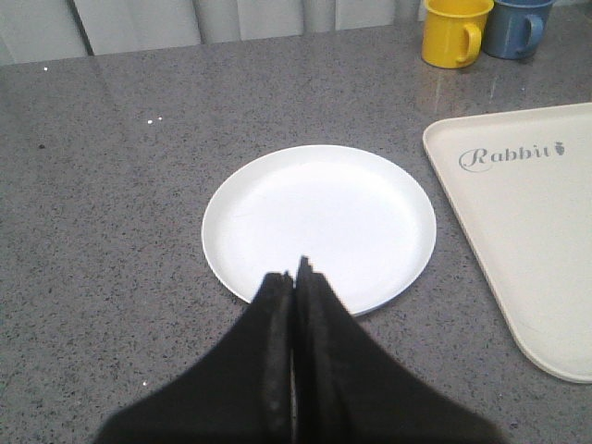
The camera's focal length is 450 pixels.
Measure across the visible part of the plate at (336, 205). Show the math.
Real span ≈ 18.4 cm
Edge pixels: (204, 212), (434, 240)
Span in pixels = √((434 − 204)² + (240 − 212)²) = 232 px
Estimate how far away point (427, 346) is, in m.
0.299
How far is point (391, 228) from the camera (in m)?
0.375
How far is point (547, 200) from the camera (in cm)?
37.5
